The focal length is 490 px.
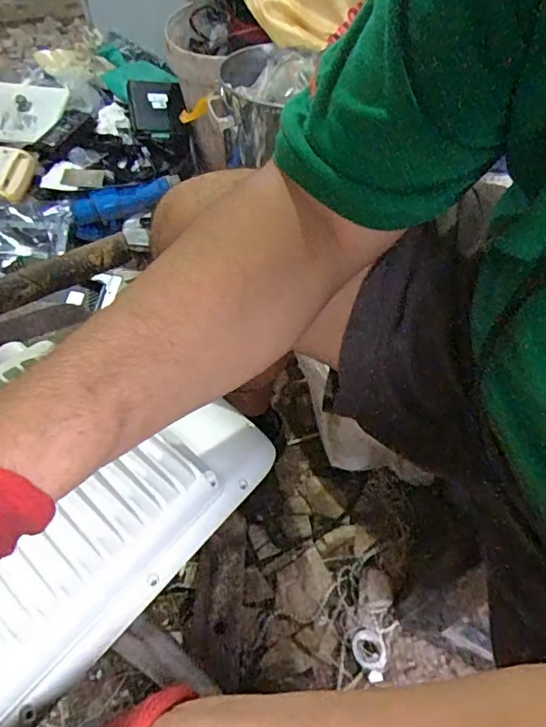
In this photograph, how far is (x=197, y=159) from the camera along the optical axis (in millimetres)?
1177

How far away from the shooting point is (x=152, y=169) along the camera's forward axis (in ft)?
3.643

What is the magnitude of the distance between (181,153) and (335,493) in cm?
85.8

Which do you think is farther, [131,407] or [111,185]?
[111,185]

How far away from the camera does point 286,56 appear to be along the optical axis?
835mm

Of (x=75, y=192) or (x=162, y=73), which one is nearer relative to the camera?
(x=75, y=192)

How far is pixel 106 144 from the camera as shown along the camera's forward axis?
108.8 centimetres

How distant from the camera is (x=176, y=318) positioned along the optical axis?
248 mm

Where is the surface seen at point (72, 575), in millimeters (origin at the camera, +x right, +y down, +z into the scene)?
(-113, 117, 296)

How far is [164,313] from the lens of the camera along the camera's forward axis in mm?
248

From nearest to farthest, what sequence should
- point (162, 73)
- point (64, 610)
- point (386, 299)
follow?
1. point (64, 610)
2. point (386, 299)
3. point (162, 73)

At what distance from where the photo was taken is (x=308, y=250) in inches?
11.14

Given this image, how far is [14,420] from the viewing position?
0.665 ft

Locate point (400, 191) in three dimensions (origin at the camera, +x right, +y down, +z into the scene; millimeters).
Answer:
(72, -97, 266)

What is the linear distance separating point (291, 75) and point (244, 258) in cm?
68.3

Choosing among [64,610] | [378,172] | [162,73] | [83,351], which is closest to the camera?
[83,351]

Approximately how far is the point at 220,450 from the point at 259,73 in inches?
29.20

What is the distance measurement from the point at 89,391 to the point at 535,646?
303 millimetres

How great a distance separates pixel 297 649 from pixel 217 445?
1.321ft

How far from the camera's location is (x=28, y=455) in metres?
0.200

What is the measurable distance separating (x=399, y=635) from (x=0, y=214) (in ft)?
3.318

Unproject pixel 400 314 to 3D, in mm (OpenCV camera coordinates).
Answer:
(95, -38, 365)

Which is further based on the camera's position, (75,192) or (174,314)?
(75,192)
